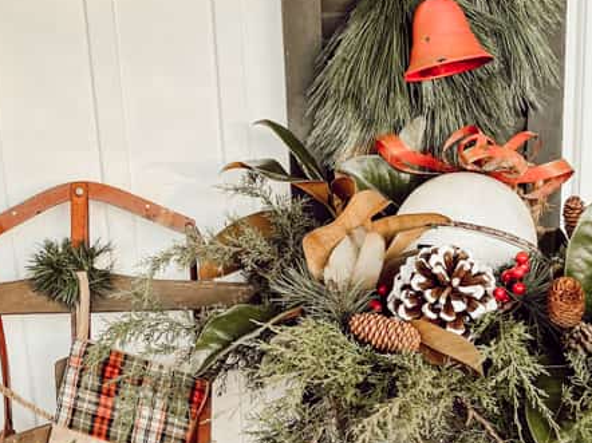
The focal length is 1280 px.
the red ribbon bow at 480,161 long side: 0.27m
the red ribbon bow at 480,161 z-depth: 1.73m
